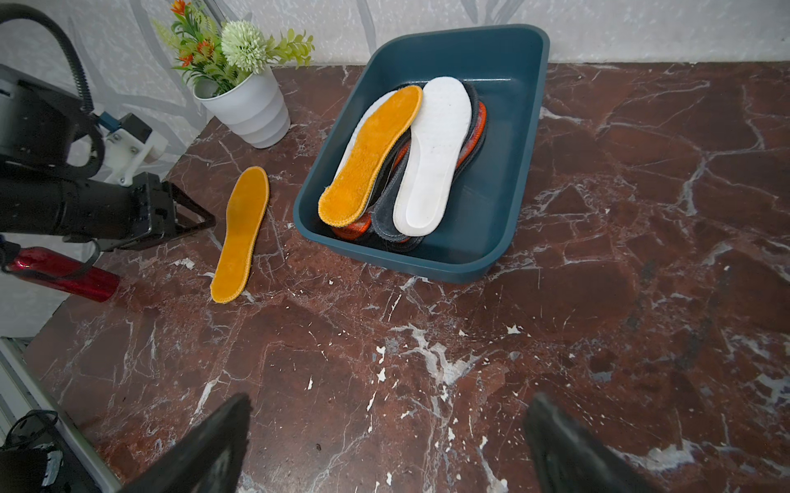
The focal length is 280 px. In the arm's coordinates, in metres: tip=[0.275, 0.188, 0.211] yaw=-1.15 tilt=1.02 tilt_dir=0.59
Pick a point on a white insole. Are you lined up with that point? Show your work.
White insole: at (440, 127)
Going straight down, the gripper lands at: (445, 418)
Error right in the picture ≈ 0.032 m
Error up in the picture ≈ 0.304 m
Picture right, in the arm's axes = (cos(yaw), sin(yaw)) = (cos(-1.15), sin(-1.15)) = (0.408, -0.913)
Picture up, in the arm's axes = (-sin(yaw), cos(yaw)) = (0.913, 0.408)
Move = error right × picture right + error up × picture up = 0.032 × (0.408, -0.913) + 0.304 × (0.913, 0.408) = (0.291, 0.095) m
Target = tip + move = (0.275, 0.188) + (0.291, 0.095) = (0.566, 0.283) m
Distance to move = √(0.291² + 0.095²) = 0.306 m
Lined up (within 0.02 m)? 0.306 ≥ 0.02, so no
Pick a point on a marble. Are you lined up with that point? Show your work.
Marble: at (626, 312)
Going straight down, the gripper lands at: (445, 418)
Error right in the picture ≈ 0.177 m
Error up in the picture ≈ 0.081 m
Picture right, in the arm's axes = (cos(yaw), sin(yaw)) = (cos(-1.15), sin(-1.15)) = (0.408, -0.913)
Picture up, in the arm's axes = (-sin(yaw), cos(yaw)) = (0.913, 0.408)
Move = error right × picture right + error up × picture up = 0.177 × (0.408, -0.913) + 0.081 × (0.913, 0.408) = (0.146, -0.129) m
Target = tip + move = (0.275, 0.188) + (0.146, -0.129) = (0.421, 0.059) m
Distance to move = √(0.146² + (-0.129)²) = 0.195 m
Lined up (within 0.02 m)? 0.195 ≥ 0.02, so no
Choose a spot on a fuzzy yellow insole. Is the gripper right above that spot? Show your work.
Fuzzy yellow insole: at (344, 199)
Going straight down, the gripper lands at: (445, 418)
Error right in the picture ≈ -0.091 m
Error up in the picture ≈ 0.211 m
Picture right, in the arm's axes = (cos(yaw), sin(yaw)) = (cos(-1.15), sin(-1.15)) = (0.408, -0.913)
Picture up, in the arm's axes = (-sin(yaw), cos(yaw)) = (0.913, 0.408)
Move = error right × picture right + error up × picture up = -0.091 × (0.408, -0.913) + 0.211 × (0.913, 0.408) = (0.156, 0.169) m
Target = tip + move = (0.275, 0.188) + (0.156, 0.169) = (0.431, 0.357) m
Distance to move = √(0.156² + 0.169²) = 0.230 m
Lined up (within 0.02 m)? 0.230 ≥ 0.02, so no
